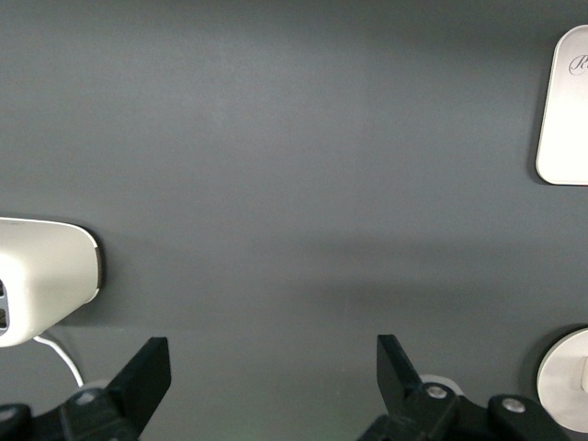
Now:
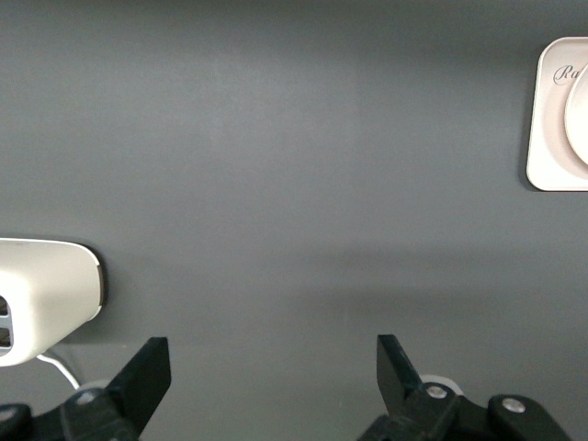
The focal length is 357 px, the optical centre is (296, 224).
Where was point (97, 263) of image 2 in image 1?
[95, 245]
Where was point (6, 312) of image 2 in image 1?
[2, 293]
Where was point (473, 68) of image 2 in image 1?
[487, 55]
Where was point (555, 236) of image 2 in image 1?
[561, 231]
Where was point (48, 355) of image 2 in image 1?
[44, 336]
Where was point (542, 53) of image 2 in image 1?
[559, 41]
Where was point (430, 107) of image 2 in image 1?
[440, 95]
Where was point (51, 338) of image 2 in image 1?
[48, 320]
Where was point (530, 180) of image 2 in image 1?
[539, 173]
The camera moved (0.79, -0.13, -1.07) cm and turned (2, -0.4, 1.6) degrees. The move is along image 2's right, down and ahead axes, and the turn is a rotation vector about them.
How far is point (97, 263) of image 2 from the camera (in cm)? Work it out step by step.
Match in image 1: (95, 245)
Lens distortion: small
Without the rotation = (95, 245) rotated by (-2, 0.4, -1.6) degrees = (99, 263)
Parallax in x = 99 − 97 = 2 px, too small to triangulate
Depth by eye ≈ 58.0 cm
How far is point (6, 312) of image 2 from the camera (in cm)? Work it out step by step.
Match in image 1: (2, 293)
Lens distortion: small
Without the rotation = (2, 293) rotated by (-2, 0.4, -1.6) degrees = (6, 314)
Parallax in y = 314 − 312 = 2 px, too small to triangulate
Depth by eye ≈ 44.9 cm
